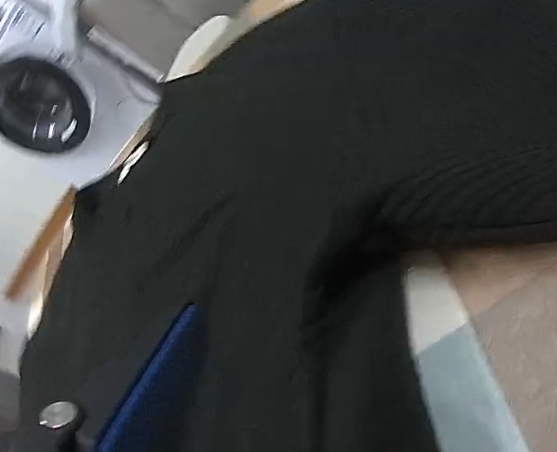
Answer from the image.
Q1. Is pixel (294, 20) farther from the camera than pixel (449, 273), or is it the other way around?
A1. Pixel (294, 20).

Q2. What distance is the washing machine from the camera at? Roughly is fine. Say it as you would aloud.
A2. One hundred ninety-seven centimetres.

